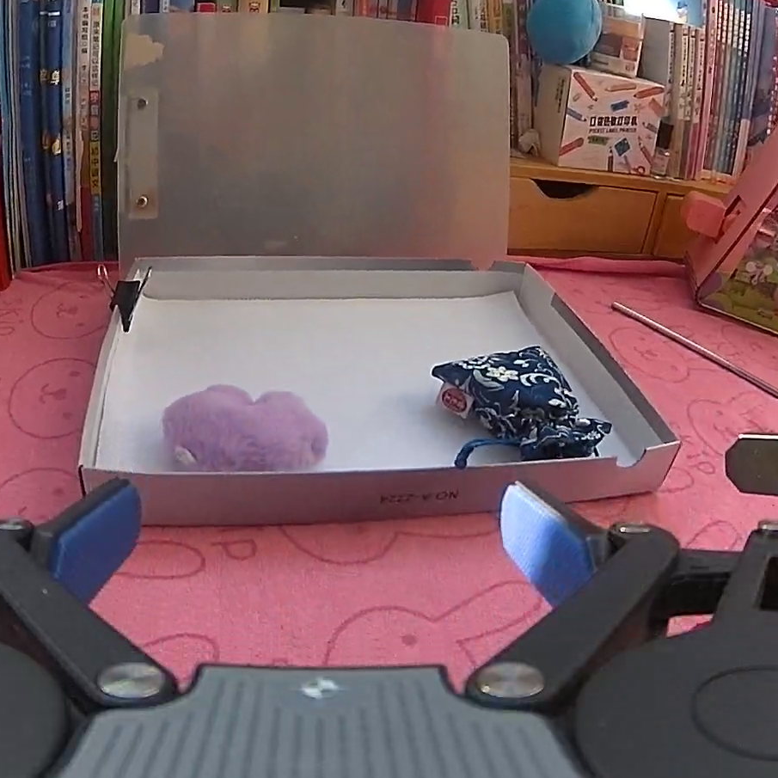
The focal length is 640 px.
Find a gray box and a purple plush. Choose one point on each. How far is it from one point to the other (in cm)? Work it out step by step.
Gray box: at (376, 493), depth ≈ 27.8 cm
Purple plush: at (243, 428), depth ≈ 28.7 cm
Difference across the image ≈ 6.6 cm
Depth difference = 28.7 − 27.8 = 0.9 cm
Straight-line distance = √(difference across the image² + depth difference²) = √(6.6² + 0.9²) = 6.7 cm
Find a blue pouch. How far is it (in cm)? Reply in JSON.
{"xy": [514, 398], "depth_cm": 32.2}
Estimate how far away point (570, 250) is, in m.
0.593
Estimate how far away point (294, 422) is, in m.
0.297
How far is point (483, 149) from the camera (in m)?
0.505
